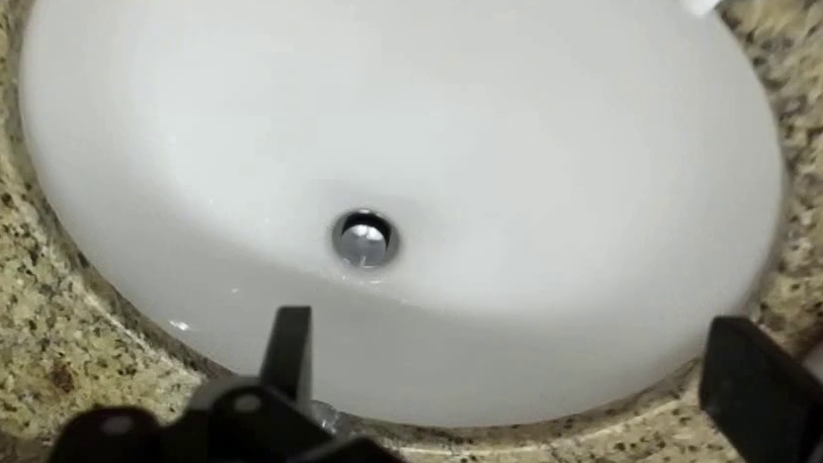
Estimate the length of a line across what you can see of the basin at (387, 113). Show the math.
Real span ≈ 38.9 cm
Opposite edges: (32, 160), (781, 160)
Span in the image = 781 - 32 = 749 px
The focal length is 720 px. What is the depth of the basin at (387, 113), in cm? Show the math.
Distance from the camera = focal length × real span / span in the image = 720 × 38.9 / 749 = 37.4 cm
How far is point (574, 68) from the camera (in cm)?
32.3
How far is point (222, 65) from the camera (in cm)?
36.1
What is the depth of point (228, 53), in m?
0.357
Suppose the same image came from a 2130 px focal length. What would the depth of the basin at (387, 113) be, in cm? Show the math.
Distance from the camera = focal length × real span / span in the image = 2130 × 38.9 / 749 = 110.6 cm
